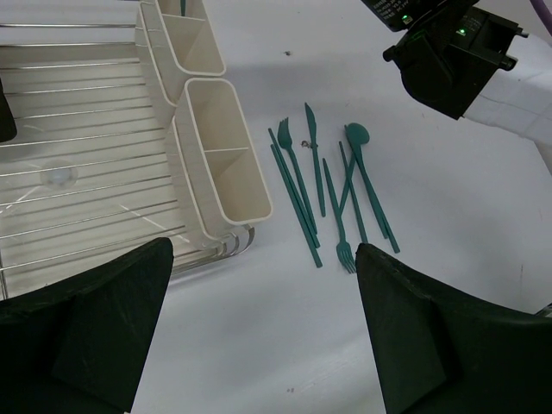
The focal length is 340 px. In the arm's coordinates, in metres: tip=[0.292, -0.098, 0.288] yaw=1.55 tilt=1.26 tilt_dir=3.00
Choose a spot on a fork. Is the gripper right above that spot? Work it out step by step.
Fork: at (343, 247)
Spot straight below the gripper: (188, 301)
Offset right in the image ≈ 0.209 m
Offset up in the image ≈ 0.082 m
Image right, in the arm's axes = (cos(yaw), sin(yaw)) = (cos(1.55), sin(1.55)) = (0.021, 1.000)
Image up, in the arm's axes = (-sin(yaw), cos(yaw)) = (-1.000, 0.021)
Move = offset right * image right + offset up * image up = 0.209 * (0.021, 1.000) + 0.082 * (-1.000, 0.021) = (-0.078, 0.211) m
Target = tip + move = (0.292, -0.098) + (-0.078, 0.211) = (0.214, 0.113) m
Length of the move = sqrt((-0.078)^2 + 0.211^2) = 0.225 m
Lined up (within 0.02 m)? 0.225 >= 0.02, so no
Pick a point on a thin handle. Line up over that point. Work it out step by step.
Thin handle: at (326, 170)
Spot straight below the gripper: (188, 301)
Offset right in the image ≈ 0.185 m
Offset up in the image ≈ 0.200 m
Image right, in the arm's axes = (cos(yaw), sin(yaw)) = (cos(1.55), sin(1.55)) = (0.021, 1.000)
Image up, in the arm's axes = (-sin(yaw), cos(yaw)) = (-1.000, 0.021)
Move = offset right * image right + offset up * image up = 0.185 * (0.021, 1.000) + 0.200 * (-1.000, 0.021) = (-0.196, 0.189) m
Target = tip + move = (0.292, -0.098) + (-0.196, 0.189) = (0.096, 0.091) m
Length of the move = sqrt((-0.196)^2 + 0.189^2) = 0.272 m
Lined up before moving (within 0.02 m)? 0.272 >= 0.02, so no
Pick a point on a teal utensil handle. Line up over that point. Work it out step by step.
Teal utensil handle: at (286, 177)
Spot straight below the gripper: (188, 301)
Offset right in the image ≈ 0.120 m
Offset up in the image ≈ 0.178 m
Image right, in the arm's axes = (cos(yaw), sin(yaw)) = (cos(1.55), sin(1.55)) = (0.021, 1.000)
Image up, in the arm's axes = (-sin(yaw), cos(yaw)) = (-1.000, 0.021)
Move = offset right * image right + offset up * image up = 0.120 * (0.021, 1.000) + 0.178 * (-1.000, 0.021) = (-0.175, 0.124) m
Target = tip + move = (0.292, -0.098) + (-0.175, 0.124) = (0.117, 0.026) m
Length of the move = sqrt((-0.175)^2 + 0.124^2) = 0.214 m
Lined up before moving (within 0.02 m)? 0.214 >= 0.02, so no
